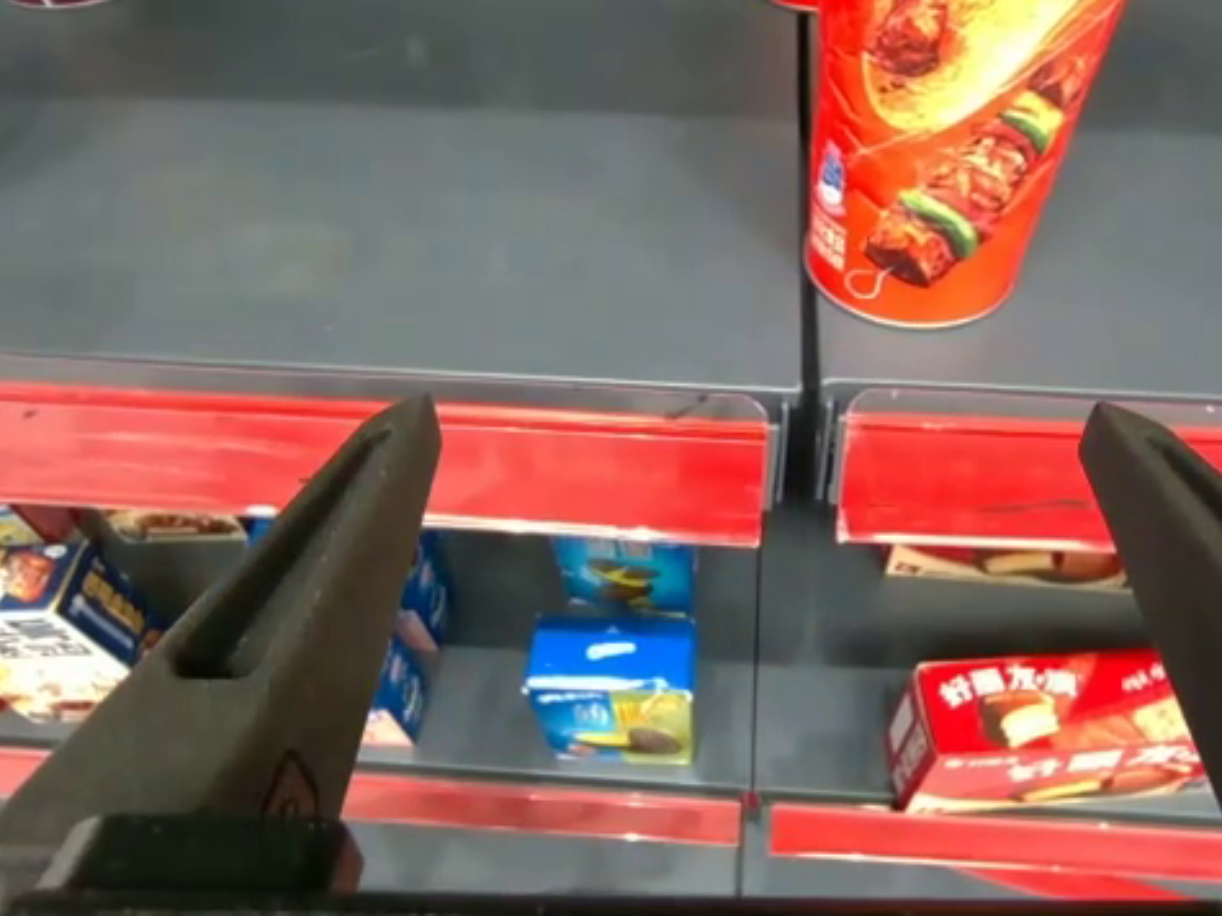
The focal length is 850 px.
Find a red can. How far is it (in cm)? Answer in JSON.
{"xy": [958, 68], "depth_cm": 18.8}
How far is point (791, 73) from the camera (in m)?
0.335
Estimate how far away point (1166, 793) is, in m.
0.488
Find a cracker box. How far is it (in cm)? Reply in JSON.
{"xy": [1032, 726], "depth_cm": 43.7}
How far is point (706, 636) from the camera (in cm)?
55.1
